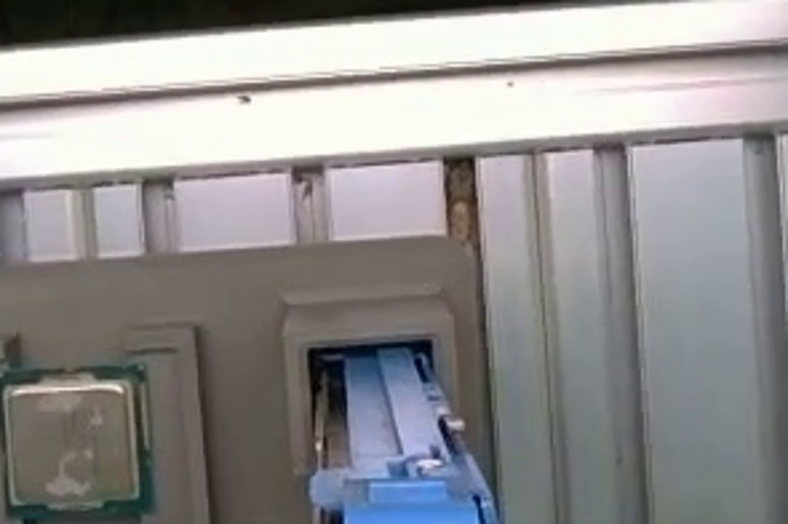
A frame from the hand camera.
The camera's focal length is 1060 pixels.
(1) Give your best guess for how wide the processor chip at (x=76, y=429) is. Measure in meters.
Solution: Approximately 0.036 meters.
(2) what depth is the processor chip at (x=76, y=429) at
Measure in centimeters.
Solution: Approximately 25.9 centimeters.
